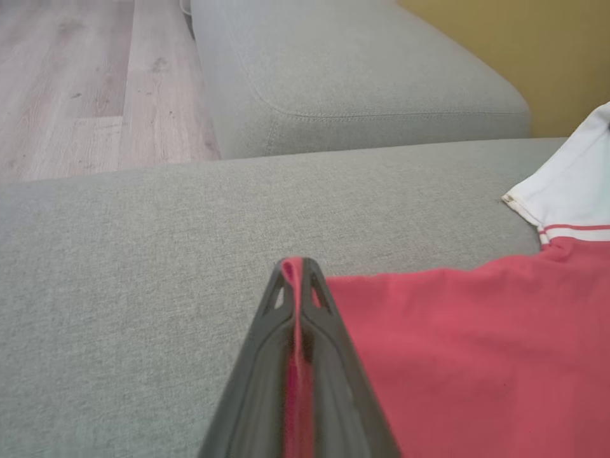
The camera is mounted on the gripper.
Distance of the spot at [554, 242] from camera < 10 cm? no
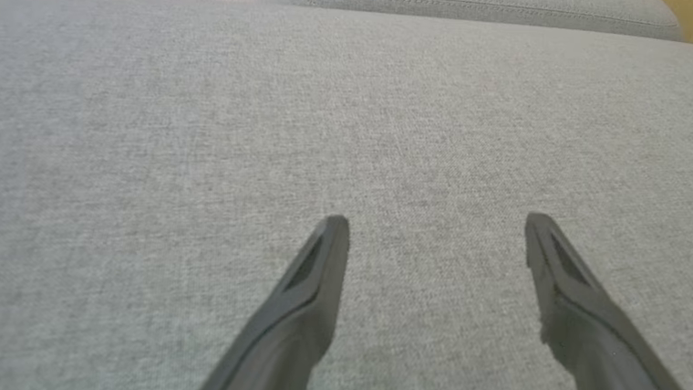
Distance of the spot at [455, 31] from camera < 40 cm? yes
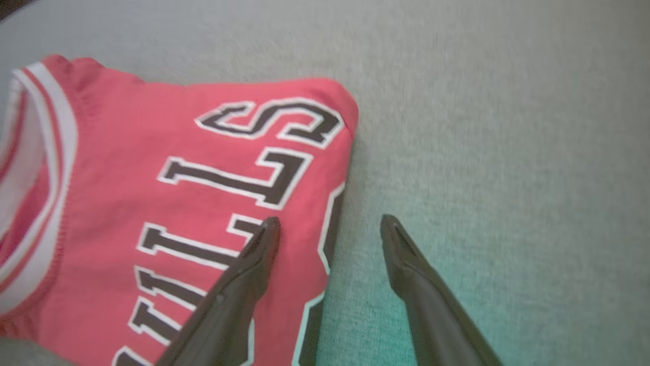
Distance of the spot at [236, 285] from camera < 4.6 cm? no
